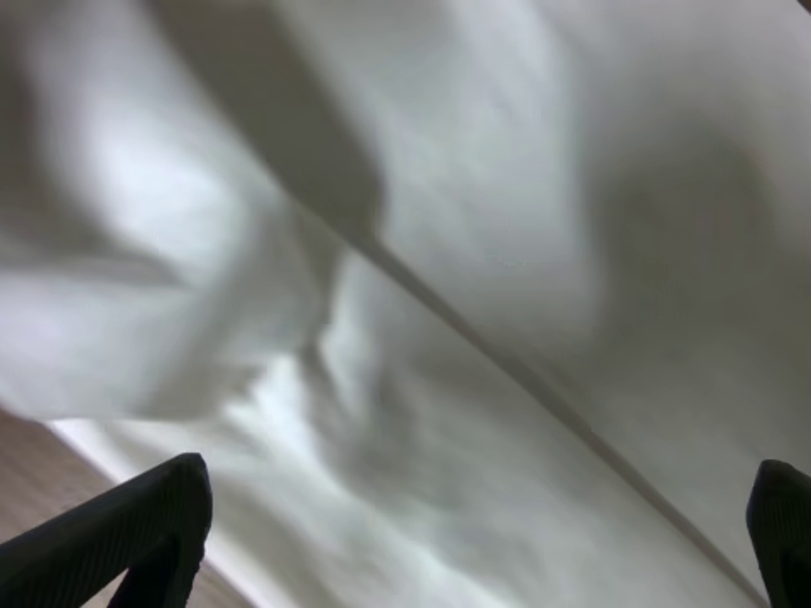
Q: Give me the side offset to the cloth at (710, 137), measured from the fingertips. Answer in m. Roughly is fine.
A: 0.09 meters to the right
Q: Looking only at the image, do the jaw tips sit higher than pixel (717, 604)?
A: yes
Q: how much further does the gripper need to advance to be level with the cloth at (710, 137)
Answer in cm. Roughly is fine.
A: 14 centimeters
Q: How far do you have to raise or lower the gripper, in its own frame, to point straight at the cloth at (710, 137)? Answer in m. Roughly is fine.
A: 0.04 meters up
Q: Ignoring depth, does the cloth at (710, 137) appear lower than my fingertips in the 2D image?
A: no
